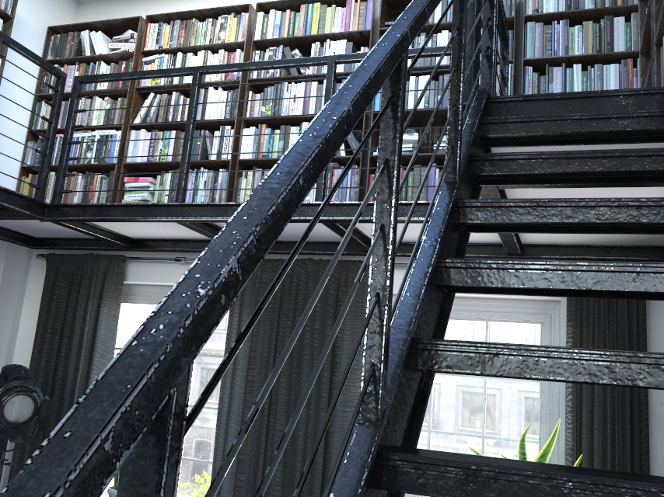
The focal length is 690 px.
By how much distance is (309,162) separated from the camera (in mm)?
702

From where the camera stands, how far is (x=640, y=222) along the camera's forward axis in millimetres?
1457

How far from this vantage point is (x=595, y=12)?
3.96m

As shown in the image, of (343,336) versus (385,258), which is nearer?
(385,258)

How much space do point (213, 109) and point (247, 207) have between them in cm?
423

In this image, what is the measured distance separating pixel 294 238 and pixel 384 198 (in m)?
3.37

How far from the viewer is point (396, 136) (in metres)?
1.05

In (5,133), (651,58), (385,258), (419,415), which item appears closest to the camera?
(385,258)

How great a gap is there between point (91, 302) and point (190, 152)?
1.63 meters

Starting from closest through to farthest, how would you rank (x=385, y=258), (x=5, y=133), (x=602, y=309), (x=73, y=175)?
(x=385, y=258) → (x=602, y=309) → (x=73, y=175) → (x=5, y=133)

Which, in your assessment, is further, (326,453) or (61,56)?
(61,56)

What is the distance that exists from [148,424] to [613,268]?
1050 millimetres

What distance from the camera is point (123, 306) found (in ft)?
16.6

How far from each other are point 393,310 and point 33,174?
189 inches

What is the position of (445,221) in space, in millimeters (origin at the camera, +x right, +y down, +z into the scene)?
(236, -56, 1428)

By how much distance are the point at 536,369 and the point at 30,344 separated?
4741 millimetres

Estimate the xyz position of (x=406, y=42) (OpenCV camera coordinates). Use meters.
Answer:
(0.12, -0.33, 1.09)

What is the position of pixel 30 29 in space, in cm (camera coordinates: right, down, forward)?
(-228, -167, 518)

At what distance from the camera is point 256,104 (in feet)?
15.0

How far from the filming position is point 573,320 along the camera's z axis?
12.4 feet

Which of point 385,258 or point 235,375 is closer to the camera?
point 385,258

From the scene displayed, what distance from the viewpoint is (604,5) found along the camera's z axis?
3941 mm

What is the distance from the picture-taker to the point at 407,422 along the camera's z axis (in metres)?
1.19
